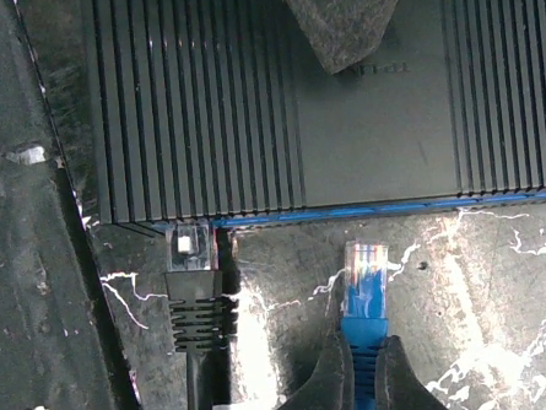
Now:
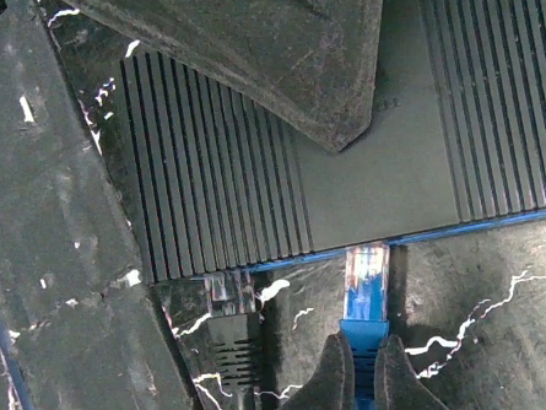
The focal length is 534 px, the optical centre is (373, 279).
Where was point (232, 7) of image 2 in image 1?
out of view
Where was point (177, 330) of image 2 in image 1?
[88, 220]
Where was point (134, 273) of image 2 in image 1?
[38, 149]
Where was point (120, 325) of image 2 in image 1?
[11, 208]
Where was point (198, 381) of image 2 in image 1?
[106, 279]
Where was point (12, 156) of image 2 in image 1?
out of view
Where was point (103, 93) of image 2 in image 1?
out of view
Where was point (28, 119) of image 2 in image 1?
out of view
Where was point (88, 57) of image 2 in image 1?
out of view
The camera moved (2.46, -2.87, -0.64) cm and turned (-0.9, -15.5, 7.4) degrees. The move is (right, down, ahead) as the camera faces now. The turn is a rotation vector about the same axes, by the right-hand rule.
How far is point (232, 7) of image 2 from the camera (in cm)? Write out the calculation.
In image 1: out of view, so can't triangulate
Depth ~ 9.8 cm
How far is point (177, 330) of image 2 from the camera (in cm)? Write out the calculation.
In image 1: (88, 220)
Lens distortion: small
With the camera's turn undone = (88, 220) rotated by (0.9, 15.5, -7.4) degrees = (248, 243)
Parallax in y = 243 - 330 = -87 px
Pixels from centre = 243 - 279 = -36 px
Depth = (focal length * move down - pixels from centre * move ahead) / parallax = (534 * (-2.87) - (-36) * (-0.64)) / (-87) = (-1532.58 - 23.04) / (-87) = -1555.62 / (-87) = 17.9 cm
